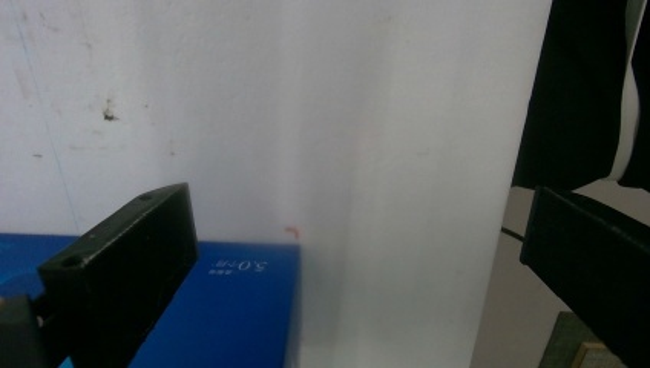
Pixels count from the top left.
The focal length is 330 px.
Comparing how far the spot at (443, 40) and the spot at (508, 270) are from the camera, the farther is the spot at (508, 270).
The spot at (118, 138) is at a depth of 208 mm.
The scene depth at the spot at (143, 298) is 69 mm.
When the spot at (598, 279) and the spot at (371, 278) are compared by distance to the camera, the closer is the spot at (598, 279).
Along the camera's viewing axis, the spot at (23, 59) is 191 mm out.
